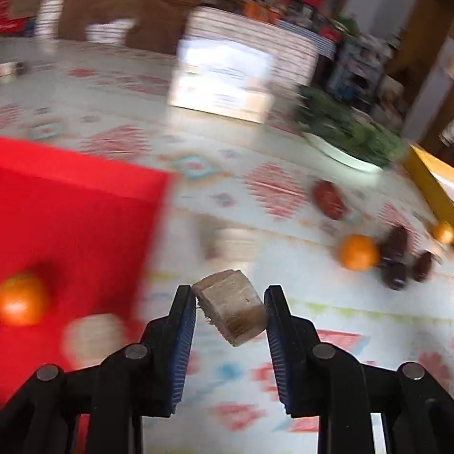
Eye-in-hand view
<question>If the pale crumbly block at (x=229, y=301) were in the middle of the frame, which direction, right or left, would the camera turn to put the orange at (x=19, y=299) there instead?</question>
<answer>left</answer>
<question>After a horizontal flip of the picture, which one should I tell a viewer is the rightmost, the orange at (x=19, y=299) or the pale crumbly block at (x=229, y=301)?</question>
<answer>the orange</answer>
